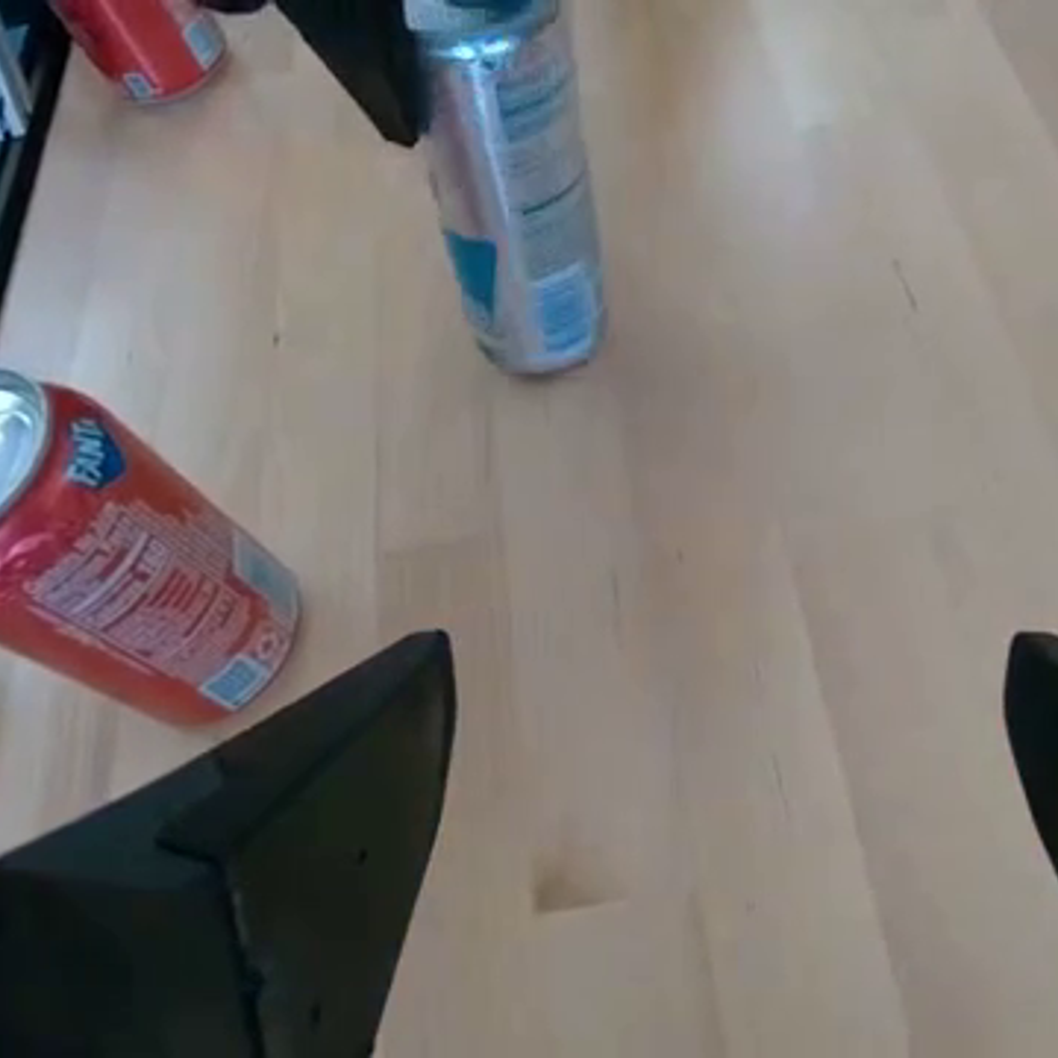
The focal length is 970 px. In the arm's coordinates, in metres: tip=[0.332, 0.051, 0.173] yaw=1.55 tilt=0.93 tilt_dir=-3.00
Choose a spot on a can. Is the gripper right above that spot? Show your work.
Can: at (33, 527)
Spot straight below the gripper: (830, 940)
Gap right in the image ≈ -0.170 m
Gap up in the image ≈ 0.075 m
Image right, in the arm's axes = (cos(yaw), sin(yaw)) = (cos(1.55), sin(1.55)) = (0.021, 1.000)
Image up, in the arm's axes = (-sin(yaw), cos(yaw)) = (-1.000, 0.021)
Move = gap right × image right + gap up × image up = -0.170 × (0.021, 1.000) + 0.075 × (-1.000, 0.021) = (-0.079, -0.168) m
New position = tip + move = (0.332, 0.051) + (-0.079, -0.168) = (0.253, -0.117) m
Length of the move = √((-0.079)² + (-0.168)²) = 0.186 m
Lined up (within 0.02 m)? 0.186 ≥ 0.02, so no
